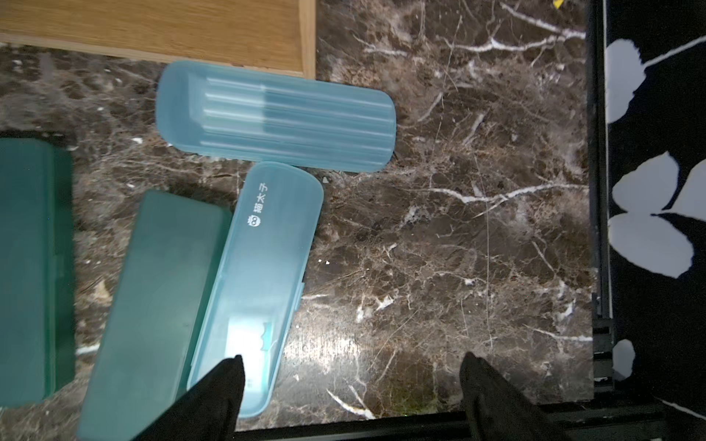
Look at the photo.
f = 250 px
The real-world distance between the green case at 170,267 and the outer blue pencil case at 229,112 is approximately 13.6 cm.
